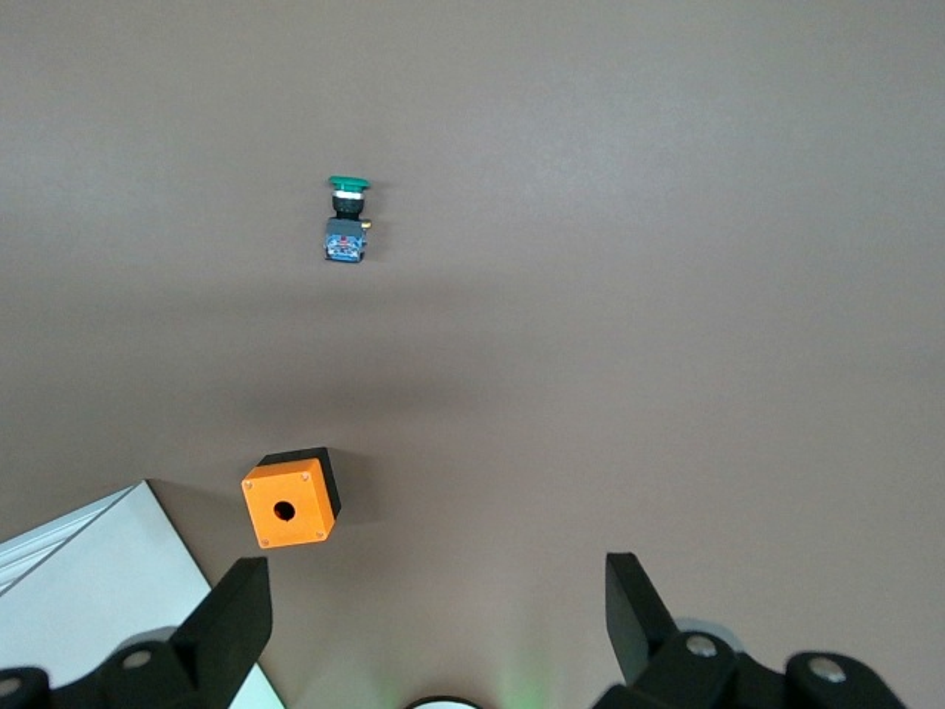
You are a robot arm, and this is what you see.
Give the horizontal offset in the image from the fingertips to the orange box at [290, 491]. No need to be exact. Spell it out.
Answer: Seventeen centimetres left
